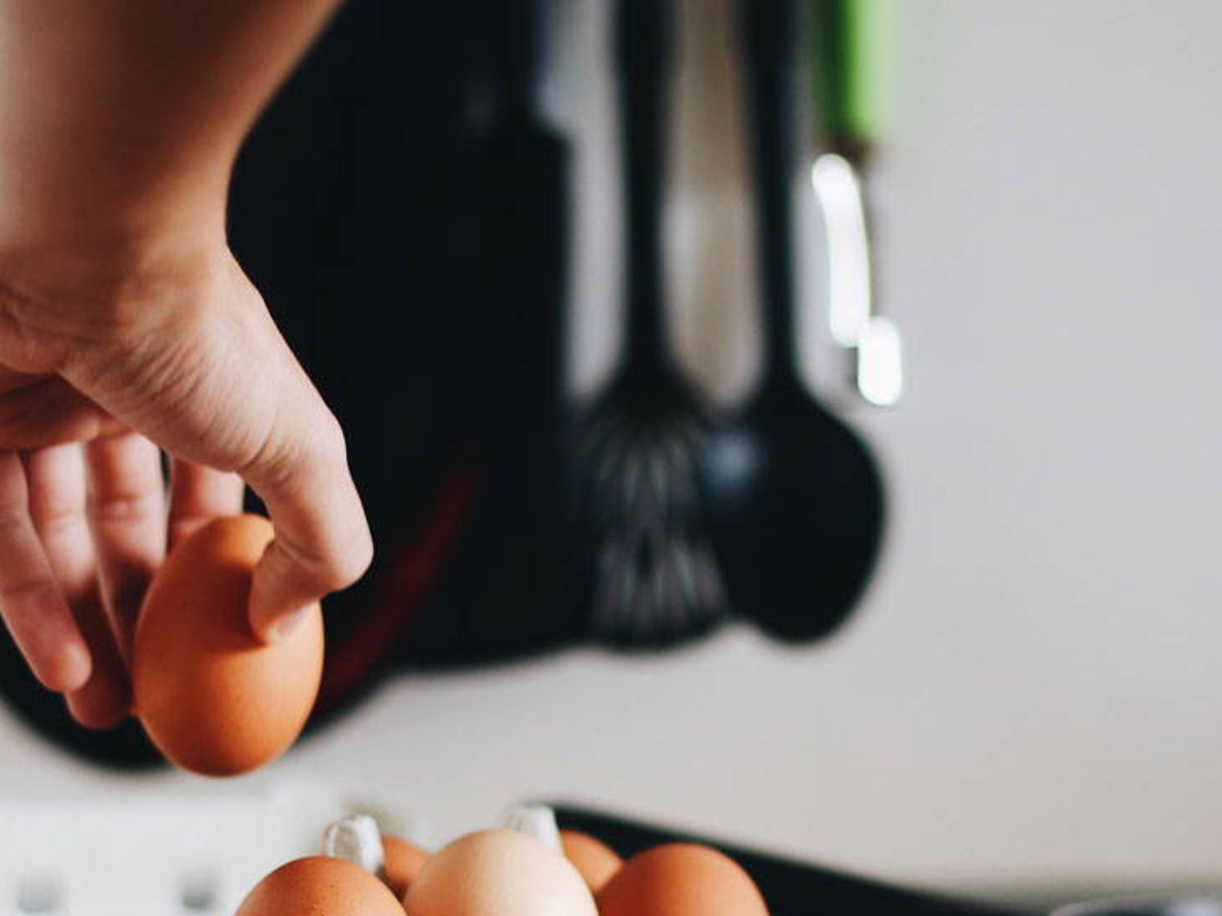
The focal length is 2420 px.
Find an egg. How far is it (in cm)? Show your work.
Location: (219, 656)
Edges: (209, 521), (229, 773)
Span in the image = sqrt((229 - 209)**2 + (773 - 521)**2) = 253 px
Actual span ~ 5.7 cm
Depth = focal length * actual span / span in the image = 2420 * 5.7 / 253 = 54.5 cm
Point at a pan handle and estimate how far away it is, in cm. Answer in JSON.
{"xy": [861, 906], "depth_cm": 63.8}
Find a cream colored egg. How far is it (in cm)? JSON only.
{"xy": [506, 903], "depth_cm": 54.2}
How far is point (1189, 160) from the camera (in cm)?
78.1
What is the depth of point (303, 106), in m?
0.802
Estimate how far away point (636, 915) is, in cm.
58.0
